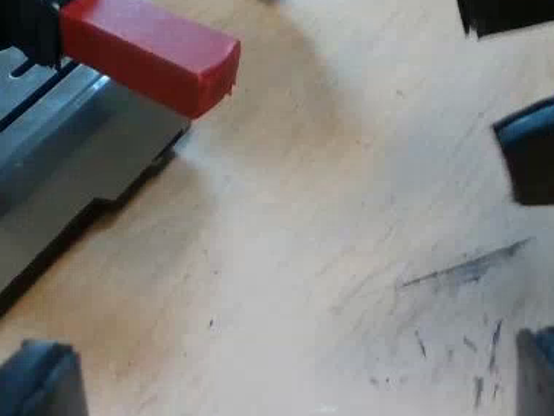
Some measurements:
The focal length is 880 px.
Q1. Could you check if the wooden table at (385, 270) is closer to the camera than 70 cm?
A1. yes

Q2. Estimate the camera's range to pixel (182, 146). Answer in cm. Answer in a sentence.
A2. The estimated depth of pixel (182, 146) from the camera is 43.3 cm.

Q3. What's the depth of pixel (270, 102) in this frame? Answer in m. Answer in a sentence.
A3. Pixel (270, 102) sits 0.462 m from the camera.

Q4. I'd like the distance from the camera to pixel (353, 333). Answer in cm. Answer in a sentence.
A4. The depth of pixel (353, 333) is 35.9 cm.

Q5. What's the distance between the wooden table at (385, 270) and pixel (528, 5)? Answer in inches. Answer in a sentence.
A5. The 3D distance between the wooden table at (385, 270) and pixel (528, 5) comes to 6.7 in.

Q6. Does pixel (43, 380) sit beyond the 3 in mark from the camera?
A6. yes

